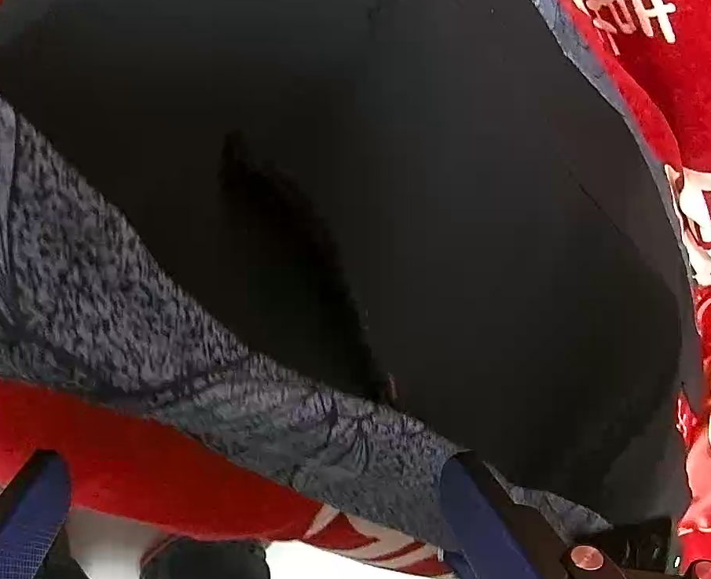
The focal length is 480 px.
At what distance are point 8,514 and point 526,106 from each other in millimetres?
290

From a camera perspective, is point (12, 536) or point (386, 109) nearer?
point (12, 536)

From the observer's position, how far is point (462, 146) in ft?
0.702

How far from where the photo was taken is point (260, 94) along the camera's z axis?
0.143m

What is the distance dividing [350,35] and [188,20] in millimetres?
66

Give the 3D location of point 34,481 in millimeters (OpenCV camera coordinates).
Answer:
(-62, 39, 75)

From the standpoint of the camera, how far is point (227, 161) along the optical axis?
0.137m

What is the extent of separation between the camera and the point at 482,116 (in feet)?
0.738

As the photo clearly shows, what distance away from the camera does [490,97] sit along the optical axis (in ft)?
0.760

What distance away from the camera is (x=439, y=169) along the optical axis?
8.01 inches

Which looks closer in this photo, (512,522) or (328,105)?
(512,522)

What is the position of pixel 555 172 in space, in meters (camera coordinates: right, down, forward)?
(0.122, -0.069, 0.268)

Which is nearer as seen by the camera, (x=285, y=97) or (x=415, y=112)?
(x=285, y=97)

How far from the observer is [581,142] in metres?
0.297

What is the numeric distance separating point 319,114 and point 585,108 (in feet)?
0.825

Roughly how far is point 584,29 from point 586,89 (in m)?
0.144

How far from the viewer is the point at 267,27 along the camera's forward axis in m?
0.143

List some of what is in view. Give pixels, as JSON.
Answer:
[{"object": "grey speckled waistband", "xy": [109, 301]}]
